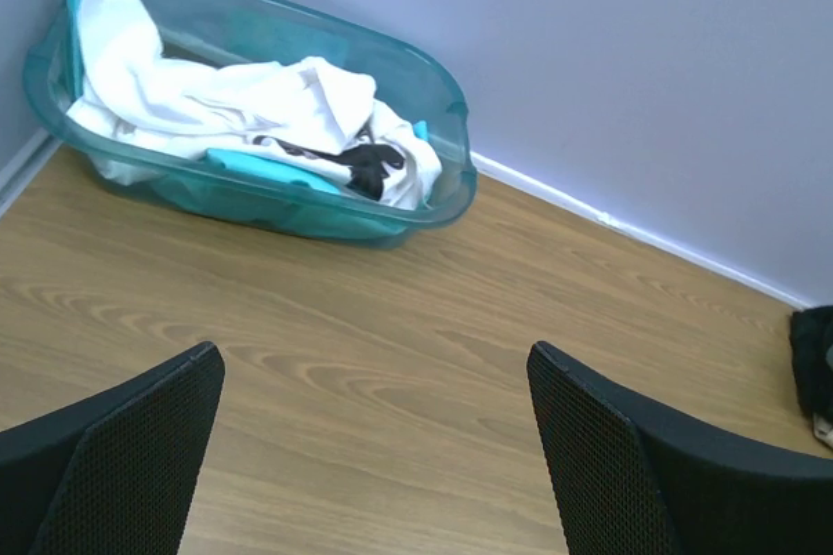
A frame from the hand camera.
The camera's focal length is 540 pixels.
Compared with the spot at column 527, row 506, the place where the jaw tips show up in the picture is higher.
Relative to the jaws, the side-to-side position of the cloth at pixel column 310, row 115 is 7 cm left.
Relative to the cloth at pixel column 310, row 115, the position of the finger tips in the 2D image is lower.
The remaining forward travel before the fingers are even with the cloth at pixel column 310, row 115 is 34 cm.
